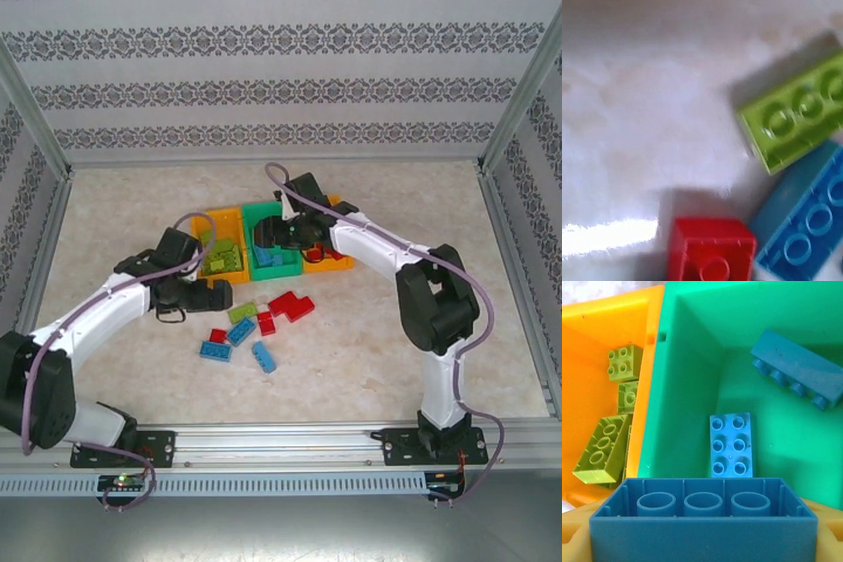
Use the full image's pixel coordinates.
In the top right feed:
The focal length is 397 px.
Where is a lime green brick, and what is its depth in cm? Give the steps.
Position in the image: (809, 108)
Endpoints: (793, 76), (828, 137)
Apparent span = √((828 - 793)² + (137 - 76)²) = 70 px
True span ≈ 3.3 cm
Depth = focal length × true span / apparent span = 397 × 3.3 / 70 = 18.7 cm
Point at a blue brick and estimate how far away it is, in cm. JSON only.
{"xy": [819, 214], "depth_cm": 17.8}
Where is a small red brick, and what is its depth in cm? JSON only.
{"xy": [712, 264], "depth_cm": 16.6}
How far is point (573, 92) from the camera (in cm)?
16.2
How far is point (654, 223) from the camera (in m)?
0.178
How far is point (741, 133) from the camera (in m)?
0.183
